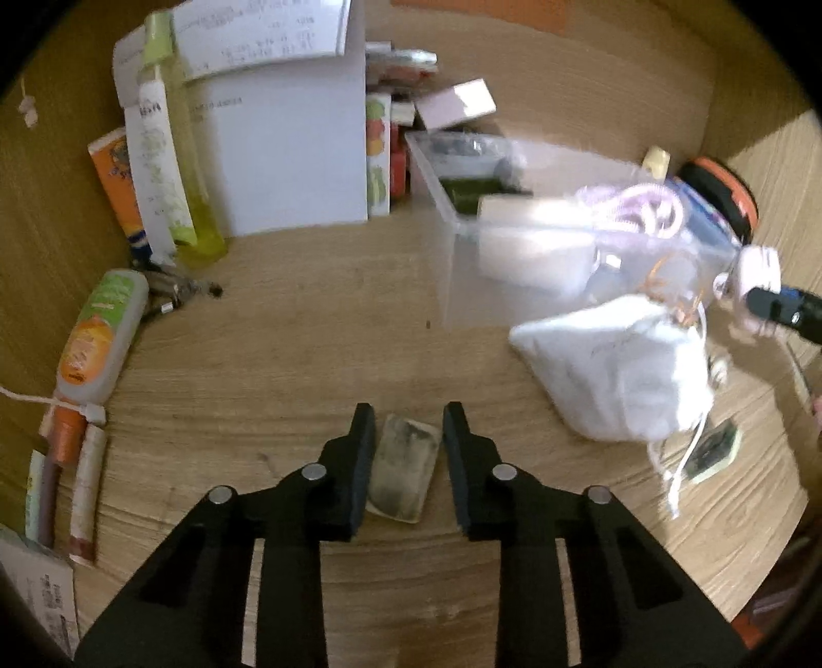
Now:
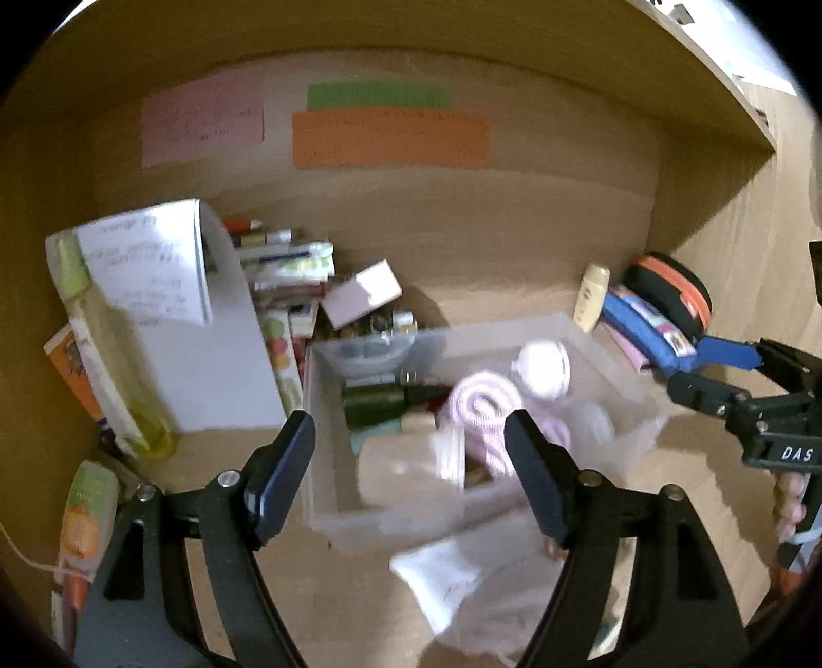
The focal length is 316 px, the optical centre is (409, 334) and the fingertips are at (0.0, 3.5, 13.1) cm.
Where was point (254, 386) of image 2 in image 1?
[342, 171]
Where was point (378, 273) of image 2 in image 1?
[475, 88]
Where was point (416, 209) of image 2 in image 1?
[504, 55]
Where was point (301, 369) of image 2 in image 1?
[393, 158]
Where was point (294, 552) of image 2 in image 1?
[384, 334]
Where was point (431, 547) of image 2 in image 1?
[554, 318]
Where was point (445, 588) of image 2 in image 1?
[586, 351]
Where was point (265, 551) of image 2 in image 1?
[347, 332]
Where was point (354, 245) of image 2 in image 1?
[445, 72]
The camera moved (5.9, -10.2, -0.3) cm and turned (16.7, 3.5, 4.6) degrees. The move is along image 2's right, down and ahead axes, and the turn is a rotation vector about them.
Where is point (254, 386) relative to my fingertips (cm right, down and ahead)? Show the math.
In image 1: (342, 171)
Lens distortion: too large to triangulate
Estimated depth: about 24.8 cm
Right of the camera: about -13.4 cm
Down from the camera: about 4.6 cm
Offset = (right, down, depth) - fingertips = (-13.4, 4.6, 24.8) - (0.0, 3.5, 13.1) = (-13.4, 1.1, 11.7) cm
Between the fingers? no
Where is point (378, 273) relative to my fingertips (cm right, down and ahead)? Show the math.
In image 1: (475, 88)
Lens distortion: too large to triangulate
Estimated depth: about 28.4 cm
Right of the camera = (x - centre x) * depth / focal length = (378 - 409) * 28.4 / 316 = -2.8 cm
Down from the camera = (y - centre y) * depth / focal length = (273 - 334) * 28.4 / 316 = -5.5 cm
Offset = (right, down, depth) - fingertips = (-2.8, -5.5, 28.4) - (0.0, 3.5, 13.1) = (-2.8, -9.0, 15.3) cm
Between the fingers? no
